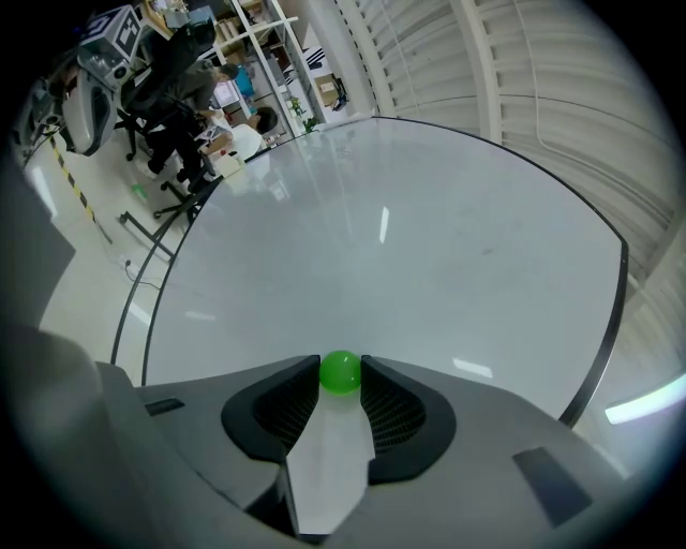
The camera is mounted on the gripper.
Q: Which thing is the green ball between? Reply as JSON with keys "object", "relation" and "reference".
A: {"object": "green ball", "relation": "between", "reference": "black gripper fingertips"}
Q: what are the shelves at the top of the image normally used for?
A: storing things
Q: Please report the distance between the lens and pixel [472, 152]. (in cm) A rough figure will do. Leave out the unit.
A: 27
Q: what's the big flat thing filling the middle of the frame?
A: It's a white tabletop with a dark edge.
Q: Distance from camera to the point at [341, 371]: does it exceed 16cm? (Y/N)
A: N.
